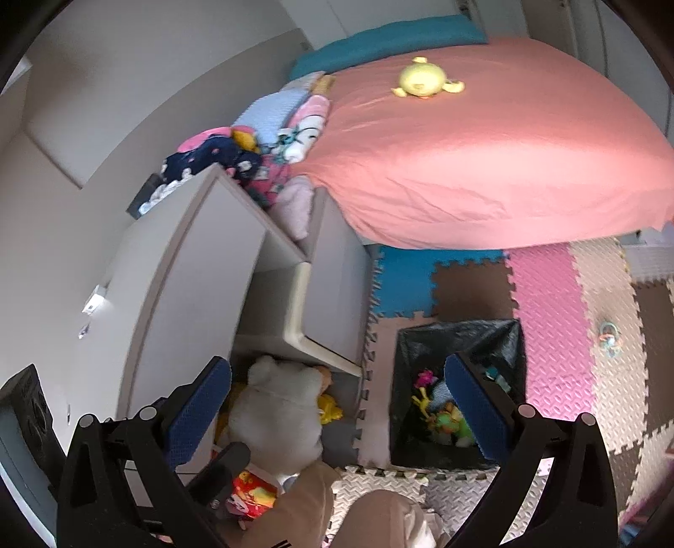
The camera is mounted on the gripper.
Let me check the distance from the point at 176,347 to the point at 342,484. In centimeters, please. Best guess: 71.6 centimeters.
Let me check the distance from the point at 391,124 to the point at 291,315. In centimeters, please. Best guess: 66.5 centimeters.
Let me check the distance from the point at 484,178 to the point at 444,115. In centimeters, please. Best guess: 24.9 centimeters.
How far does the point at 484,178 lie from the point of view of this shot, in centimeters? Around 59.2 centimeters.
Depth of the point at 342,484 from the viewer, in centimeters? Depth: 66.6 centimeters.
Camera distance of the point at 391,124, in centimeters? Approximately 71.0 centimeters.
